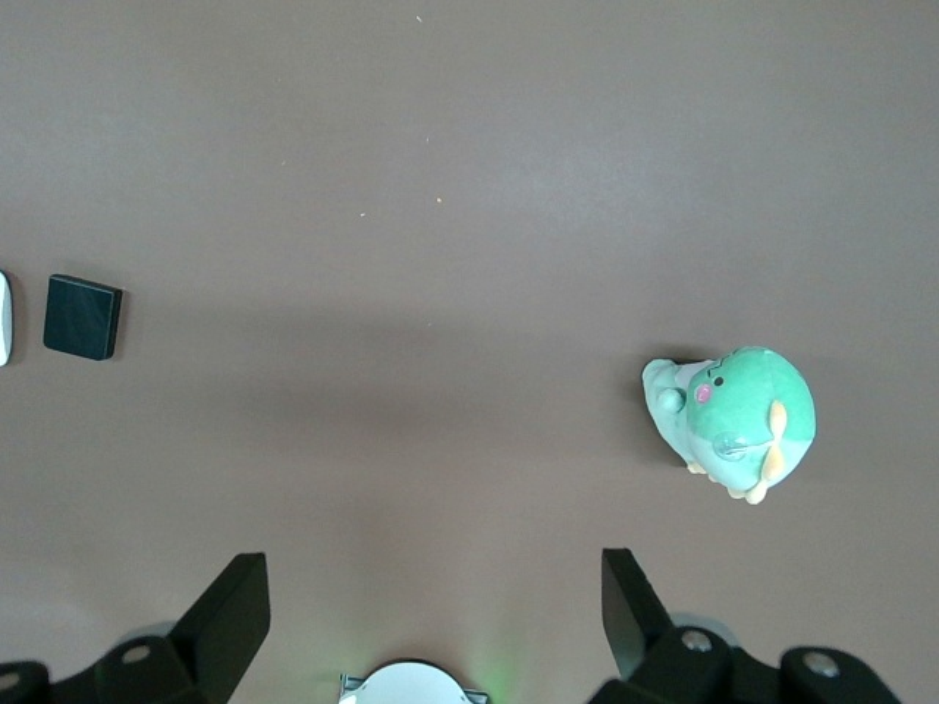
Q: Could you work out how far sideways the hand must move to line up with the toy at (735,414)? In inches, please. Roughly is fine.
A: right by 9 inches
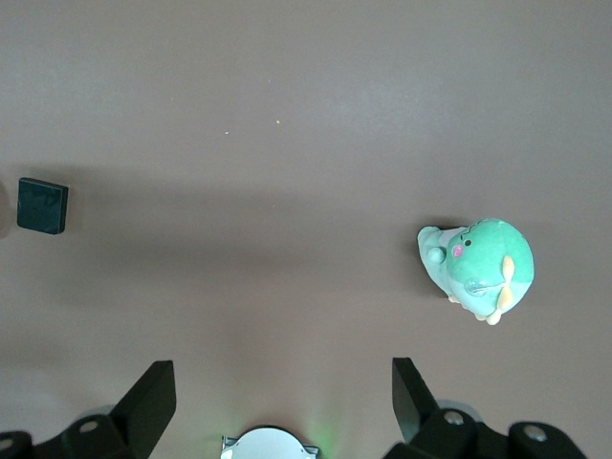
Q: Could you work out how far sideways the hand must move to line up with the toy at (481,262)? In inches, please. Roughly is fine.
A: right by 9 inches
